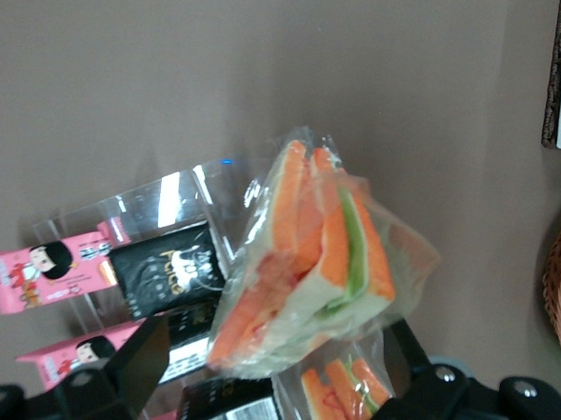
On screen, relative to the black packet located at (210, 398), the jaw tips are higher.
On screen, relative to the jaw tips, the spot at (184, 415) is lower.
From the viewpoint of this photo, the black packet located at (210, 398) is 10.4 inches away.
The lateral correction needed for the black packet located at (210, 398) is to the left.
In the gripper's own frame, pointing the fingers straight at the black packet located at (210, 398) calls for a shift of 2.3 inches left and 4.3 inches down.
